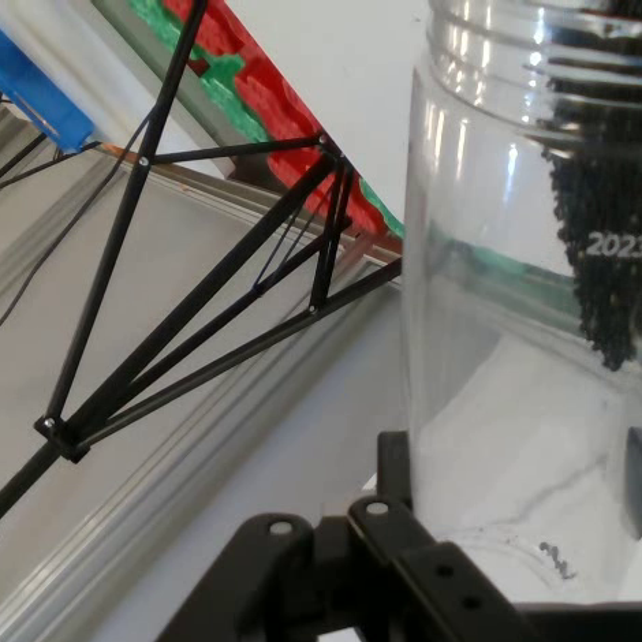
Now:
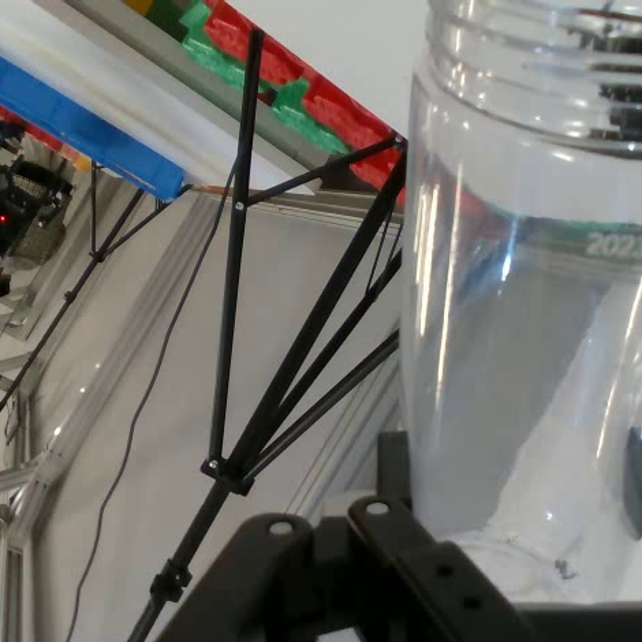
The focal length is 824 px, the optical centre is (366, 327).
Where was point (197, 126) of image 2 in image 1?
[118, 77]
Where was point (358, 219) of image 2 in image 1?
[258, 215]
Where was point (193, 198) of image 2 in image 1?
[96, 158]
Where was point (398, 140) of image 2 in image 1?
[322, 140]
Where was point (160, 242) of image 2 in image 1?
[50, 194]
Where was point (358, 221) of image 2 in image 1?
[257, 218]
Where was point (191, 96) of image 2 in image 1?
[120, 44]
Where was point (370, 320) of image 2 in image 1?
[251, 317]
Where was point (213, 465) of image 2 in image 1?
[49, 423]
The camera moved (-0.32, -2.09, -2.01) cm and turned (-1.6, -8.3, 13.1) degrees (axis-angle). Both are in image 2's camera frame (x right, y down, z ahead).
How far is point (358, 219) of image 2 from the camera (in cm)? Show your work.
Match in image 1: (258, 215)
Lens distortion: small
With the camera's turn undone = (258, 215) rotated by (1.6, 8.3, -13.1) degrees = (352, 207)
Disparity in y = 207 - 219 = -12 px
Pixels from centre = 207 - 327 = -120 px
Depth = (focal length × move down - pixels from centre × move ahead) / disparity = (824 × (-2.09) - (-120) × (-2.01)) / (-12) = (-1722.16 - 241.2) / (-12) = -1963.36 / (-12) = 163.6 cm
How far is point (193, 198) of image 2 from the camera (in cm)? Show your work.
Match in image 1: (96, 158)
Lens distortion: small
With the camera's turn undone = (96, 158) rotated by (1.6, 8.3, -13.1) degrees = (189, 191)
Disparity in y = 191 - 198 = -7 px, too small to triangulate
Depth by eye ≈ 295.8 cm
